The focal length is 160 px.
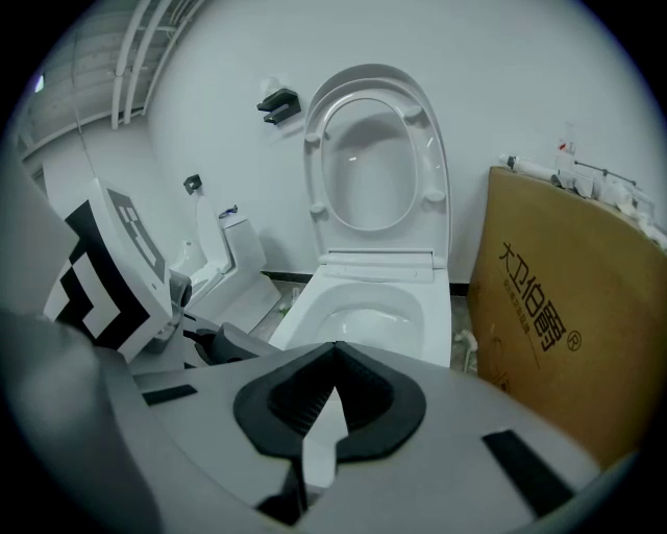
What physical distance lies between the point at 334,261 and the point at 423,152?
367mm

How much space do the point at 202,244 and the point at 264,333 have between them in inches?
28.24

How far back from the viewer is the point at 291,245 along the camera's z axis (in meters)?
1.037

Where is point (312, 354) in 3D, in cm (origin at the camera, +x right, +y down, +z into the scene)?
(-1.4, 5.4, 8.9)

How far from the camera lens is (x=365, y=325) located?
471 mm

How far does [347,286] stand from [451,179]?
58.4 centimetres

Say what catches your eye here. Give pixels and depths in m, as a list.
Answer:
- toilet (312, 304): 0.395 m

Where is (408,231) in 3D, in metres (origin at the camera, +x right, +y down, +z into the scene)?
(0.182, -0.088, 0.371)

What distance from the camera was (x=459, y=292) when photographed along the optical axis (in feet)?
2.431

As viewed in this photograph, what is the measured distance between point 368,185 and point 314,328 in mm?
413

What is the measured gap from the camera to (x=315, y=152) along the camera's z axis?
369 millimetres

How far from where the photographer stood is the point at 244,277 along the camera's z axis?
0.852 meters

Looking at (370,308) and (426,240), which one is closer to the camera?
(426,240)

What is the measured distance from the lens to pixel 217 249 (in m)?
0.794

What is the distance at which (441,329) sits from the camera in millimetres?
246

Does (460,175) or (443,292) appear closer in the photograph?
(443,292)

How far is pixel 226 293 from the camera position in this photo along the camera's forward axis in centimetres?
77.1

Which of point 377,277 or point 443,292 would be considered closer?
point 443,292
